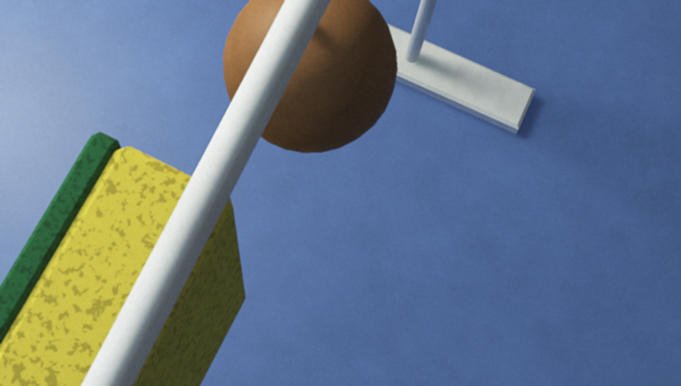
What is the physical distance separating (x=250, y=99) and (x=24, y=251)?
5.6cm

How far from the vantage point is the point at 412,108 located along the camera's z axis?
0.648 metres

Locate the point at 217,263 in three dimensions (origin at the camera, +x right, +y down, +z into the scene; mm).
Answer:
(-28, 16, 232)

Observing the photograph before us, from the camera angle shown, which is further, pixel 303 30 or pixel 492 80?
pixel 492 80

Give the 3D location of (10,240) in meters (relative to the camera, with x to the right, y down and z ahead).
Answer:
(-0.197, 0.029, 0.609)

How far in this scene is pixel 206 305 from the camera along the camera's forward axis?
0.808 ft

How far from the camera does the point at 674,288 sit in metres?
0.625

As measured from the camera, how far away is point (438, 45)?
66.2 cm

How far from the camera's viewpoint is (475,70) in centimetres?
64.5

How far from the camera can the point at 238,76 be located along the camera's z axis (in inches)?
9.35

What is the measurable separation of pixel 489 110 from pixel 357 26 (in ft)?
1.359

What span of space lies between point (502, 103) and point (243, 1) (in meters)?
0.180

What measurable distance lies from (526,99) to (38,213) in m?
0.309

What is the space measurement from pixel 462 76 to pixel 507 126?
42mm

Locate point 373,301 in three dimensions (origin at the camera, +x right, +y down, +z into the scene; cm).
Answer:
(2.0, 6.5, 61.2)

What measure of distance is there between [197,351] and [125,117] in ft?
1.278

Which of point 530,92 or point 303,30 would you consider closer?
point 303,30

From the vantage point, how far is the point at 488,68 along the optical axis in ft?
2.126

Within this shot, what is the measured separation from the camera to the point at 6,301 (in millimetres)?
205

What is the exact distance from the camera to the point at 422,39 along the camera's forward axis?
61.3cm
